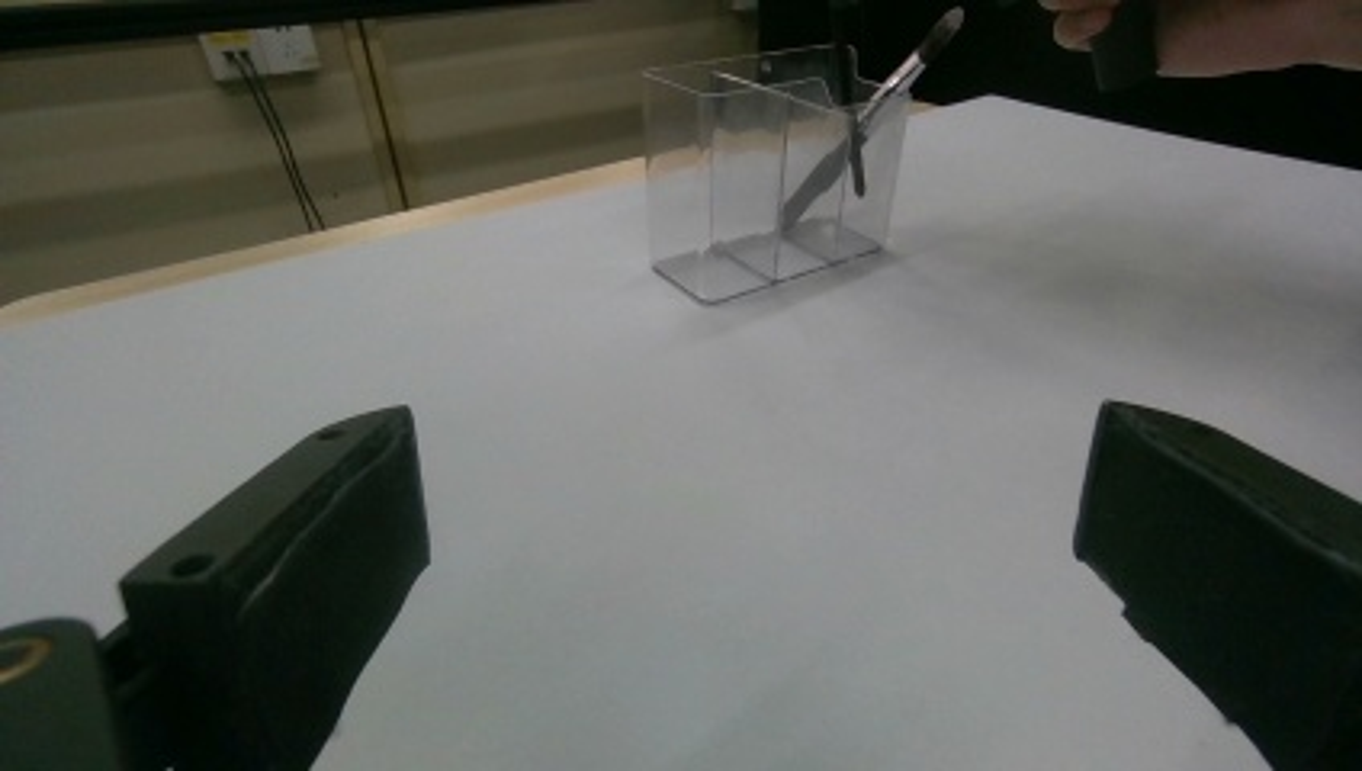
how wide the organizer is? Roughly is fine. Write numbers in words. thirteen centimetres
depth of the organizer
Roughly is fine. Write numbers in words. thirty-one centimetres
